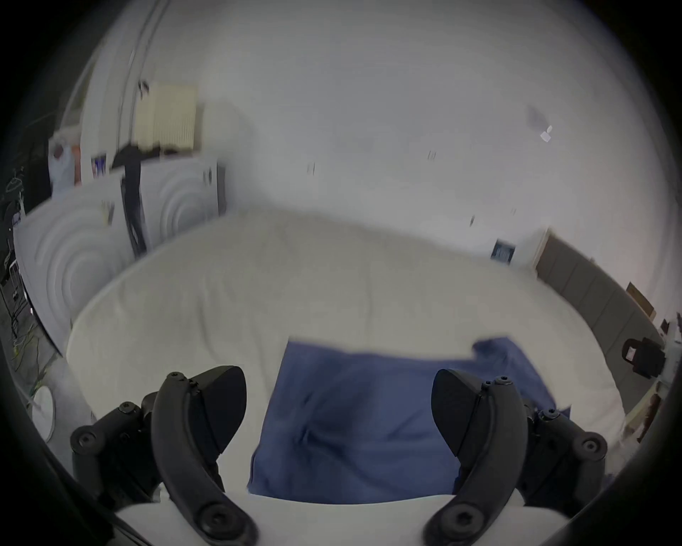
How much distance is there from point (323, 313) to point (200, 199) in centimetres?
105.6

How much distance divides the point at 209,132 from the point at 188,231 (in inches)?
35.04

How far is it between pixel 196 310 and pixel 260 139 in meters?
1.106

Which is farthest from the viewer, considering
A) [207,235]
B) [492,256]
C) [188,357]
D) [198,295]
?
[492,256]

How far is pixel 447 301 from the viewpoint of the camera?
1.891ft

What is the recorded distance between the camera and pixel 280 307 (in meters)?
0.459

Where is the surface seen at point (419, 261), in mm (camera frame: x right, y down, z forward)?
(324, -51, 802)

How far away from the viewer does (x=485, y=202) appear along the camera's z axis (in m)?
0.950

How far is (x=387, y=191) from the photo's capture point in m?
1.045

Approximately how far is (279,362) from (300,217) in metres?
0.849

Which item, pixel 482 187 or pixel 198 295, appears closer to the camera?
pixel 198 295

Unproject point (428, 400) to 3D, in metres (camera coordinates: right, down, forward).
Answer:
(0.160, 0.233, 0.304)

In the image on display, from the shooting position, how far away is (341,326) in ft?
1.439

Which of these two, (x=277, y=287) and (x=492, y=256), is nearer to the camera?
(x=277, y=287)

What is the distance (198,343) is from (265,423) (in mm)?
212

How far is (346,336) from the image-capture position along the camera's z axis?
1.370 ft

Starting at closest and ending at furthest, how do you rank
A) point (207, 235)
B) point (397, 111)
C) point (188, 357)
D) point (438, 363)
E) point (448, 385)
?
point (448, 385) → point (188, 357) → point (438, 363) → point (207, 235) → point (397, 111)

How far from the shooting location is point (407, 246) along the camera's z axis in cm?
92.4

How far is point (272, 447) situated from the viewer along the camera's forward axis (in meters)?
0.208

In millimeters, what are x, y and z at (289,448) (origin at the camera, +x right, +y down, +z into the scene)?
(-74, 249, 211)

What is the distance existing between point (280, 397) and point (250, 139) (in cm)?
135.5

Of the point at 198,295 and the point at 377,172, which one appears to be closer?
the point at 198,295

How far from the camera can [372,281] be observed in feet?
2.006
